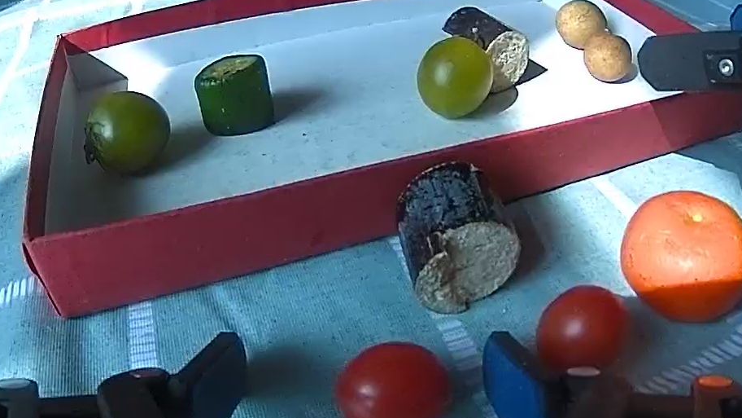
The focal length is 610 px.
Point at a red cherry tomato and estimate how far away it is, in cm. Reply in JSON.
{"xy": [392, 390], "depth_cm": 14.1}
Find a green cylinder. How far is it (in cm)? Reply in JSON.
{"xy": [233, 94], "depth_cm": 25.1}
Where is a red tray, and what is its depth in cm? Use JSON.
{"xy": [260, 215], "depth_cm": 18.2}
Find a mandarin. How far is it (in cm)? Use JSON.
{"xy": [685, 256], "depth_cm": 16.3}
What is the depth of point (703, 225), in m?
0.167
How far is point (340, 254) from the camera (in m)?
0.203
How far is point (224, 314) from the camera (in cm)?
18.5
